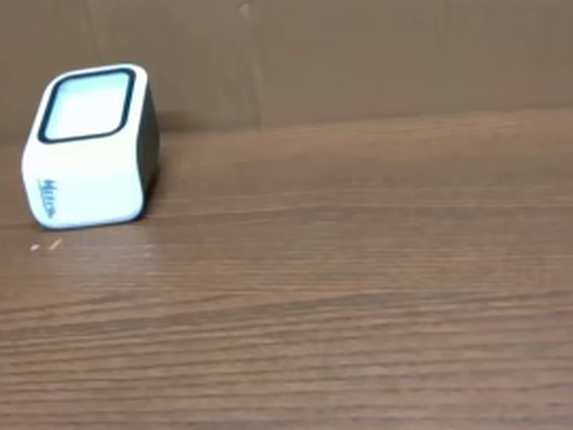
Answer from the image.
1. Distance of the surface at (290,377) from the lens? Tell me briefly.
14.4 inches from the camera.
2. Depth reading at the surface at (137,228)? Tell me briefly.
Roughly 20.6 inches from the viewpoint.
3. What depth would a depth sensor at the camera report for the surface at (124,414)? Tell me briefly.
Somewhere near 14.3 inches.
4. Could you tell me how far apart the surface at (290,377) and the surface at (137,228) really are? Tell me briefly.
8.2 inches or so.
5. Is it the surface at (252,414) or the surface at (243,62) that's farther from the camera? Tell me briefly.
The surface at (243,62) is more distant.
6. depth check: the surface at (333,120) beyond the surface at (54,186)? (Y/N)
Y
